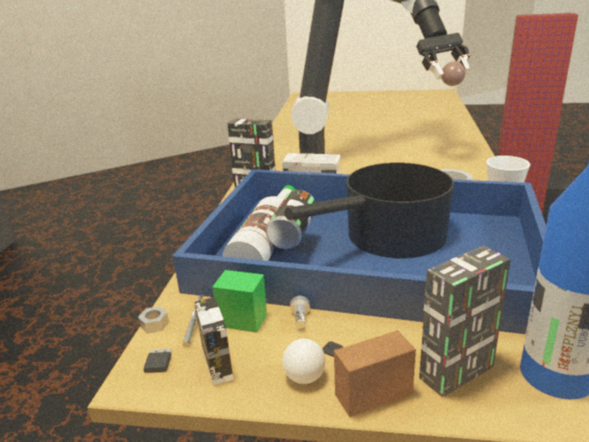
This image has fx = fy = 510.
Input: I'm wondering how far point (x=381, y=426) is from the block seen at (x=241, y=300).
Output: approx. 266 millimeters
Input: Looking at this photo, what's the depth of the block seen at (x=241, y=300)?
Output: approx. 751 millimeters
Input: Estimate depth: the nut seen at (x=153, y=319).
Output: approx. 782 millimeters
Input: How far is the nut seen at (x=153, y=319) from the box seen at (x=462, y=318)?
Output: approx. 454 millimeters
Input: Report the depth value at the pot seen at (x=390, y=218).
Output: approx. 902 millimeters
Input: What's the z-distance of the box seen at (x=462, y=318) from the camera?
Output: approx. 597 millimeters
